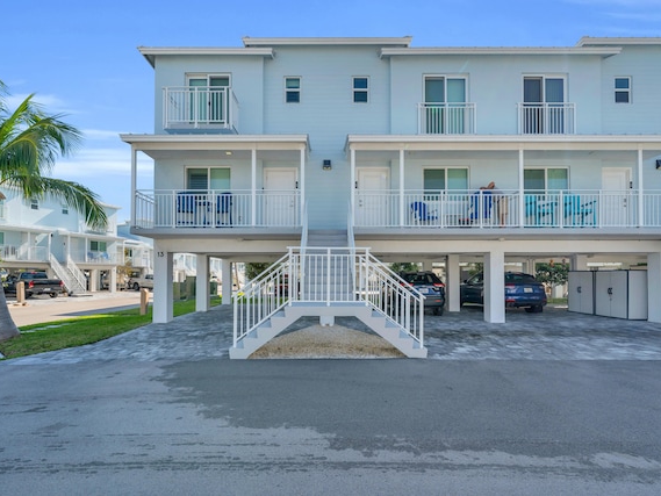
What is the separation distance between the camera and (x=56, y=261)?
110ft

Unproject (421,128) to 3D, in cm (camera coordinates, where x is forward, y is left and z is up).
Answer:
(1443, -301, 398)

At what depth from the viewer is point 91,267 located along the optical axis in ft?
124

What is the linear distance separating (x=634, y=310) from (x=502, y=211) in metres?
5.83

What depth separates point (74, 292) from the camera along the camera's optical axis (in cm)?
3411

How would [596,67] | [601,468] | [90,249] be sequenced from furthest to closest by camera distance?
[90,249] → [596,67] → [601,468]

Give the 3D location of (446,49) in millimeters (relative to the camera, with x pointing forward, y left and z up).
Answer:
(14671, -3927, 6714)

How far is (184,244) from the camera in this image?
13123mm

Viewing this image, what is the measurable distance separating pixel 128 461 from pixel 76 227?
40.0 m

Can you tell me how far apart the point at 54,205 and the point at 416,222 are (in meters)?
35.2

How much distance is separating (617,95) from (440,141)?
7778 mm

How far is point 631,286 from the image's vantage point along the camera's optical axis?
14.1 m

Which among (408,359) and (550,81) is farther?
(550,81)

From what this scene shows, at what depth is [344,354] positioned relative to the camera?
28.5 feet

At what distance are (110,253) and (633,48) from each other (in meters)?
40.1

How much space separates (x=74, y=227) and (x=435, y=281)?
35026 mm

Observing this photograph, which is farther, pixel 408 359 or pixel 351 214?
pixel 351 214

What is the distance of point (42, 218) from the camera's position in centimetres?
3522

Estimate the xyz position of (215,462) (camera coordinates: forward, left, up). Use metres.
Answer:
(4.09, 1.08, -2.03)

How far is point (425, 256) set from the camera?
1692 cm

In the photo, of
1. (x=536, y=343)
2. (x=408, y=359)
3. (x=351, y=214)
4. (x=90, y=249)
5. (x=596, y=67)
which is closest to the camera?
(x=408, y=359)

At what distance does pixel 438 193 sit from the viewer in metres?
14.2
